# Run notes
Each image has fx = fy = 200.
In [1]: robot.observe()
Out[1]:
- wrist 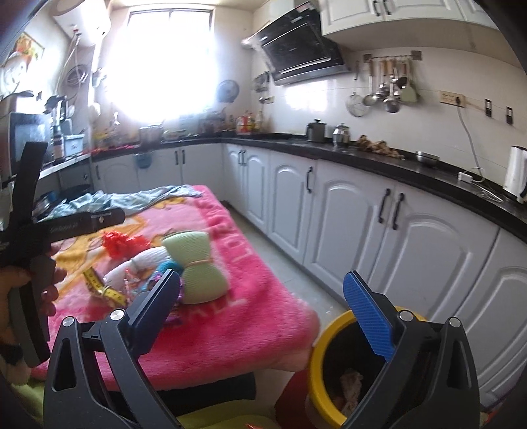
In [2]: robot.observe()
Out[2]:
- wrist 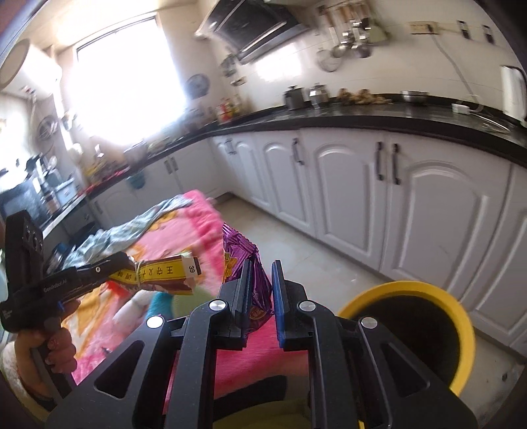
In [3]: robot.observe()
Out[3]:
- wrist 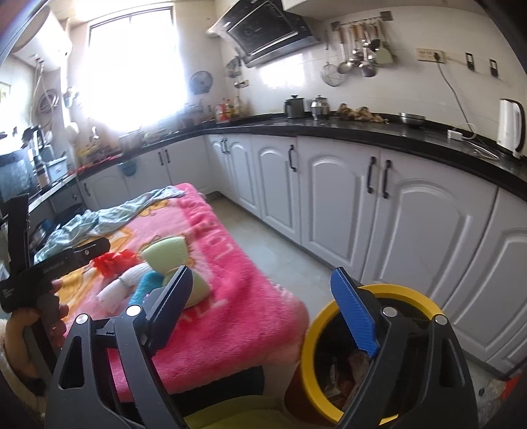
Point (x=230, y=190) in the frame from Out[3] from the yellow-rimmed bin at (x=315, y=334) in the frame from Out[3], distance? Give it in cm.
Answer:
~153.4 cm
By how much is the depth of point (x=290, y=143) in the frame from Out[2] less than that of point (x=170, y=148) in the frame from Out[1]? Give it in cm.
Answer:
73.1 cm
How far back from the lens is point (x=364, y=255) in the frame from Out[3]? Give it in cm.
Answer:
~73.3 cm
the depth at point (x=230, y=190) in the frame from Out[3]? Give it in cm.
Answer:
~171.0 cm
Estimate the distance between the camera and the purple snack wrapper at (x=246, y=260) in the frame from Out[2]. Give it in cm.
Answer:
~11.7 cm
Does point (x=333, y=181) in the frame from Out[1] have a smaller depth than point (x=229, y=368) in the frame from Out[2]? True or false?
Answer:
false
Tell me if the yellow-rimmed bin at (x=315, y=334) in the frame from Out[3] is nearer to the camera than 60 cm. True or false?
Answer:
true
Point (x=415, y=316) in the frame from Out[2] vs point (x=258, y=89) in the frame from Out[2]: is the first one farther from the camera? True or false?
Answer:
false
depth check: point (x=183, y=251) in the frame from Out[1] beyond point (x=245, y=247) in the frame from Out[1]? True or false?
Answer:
false
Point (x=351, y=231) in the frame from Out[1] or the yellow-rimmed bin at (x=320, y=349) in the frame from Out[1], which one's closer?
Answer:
the yellow-rimmed bin at (x=320, y=349) in the frame from Out[1]
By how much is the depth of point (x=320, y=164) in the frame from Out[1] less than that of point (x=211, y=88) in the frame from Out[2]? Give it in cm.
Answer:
117.1 cm
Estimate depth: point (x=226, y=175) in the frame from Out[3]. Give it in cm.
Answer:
~165.5 cm
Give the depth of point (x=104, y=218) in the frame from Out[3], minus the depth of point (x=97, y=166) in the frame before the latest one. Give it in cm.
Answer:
-95.7 cm
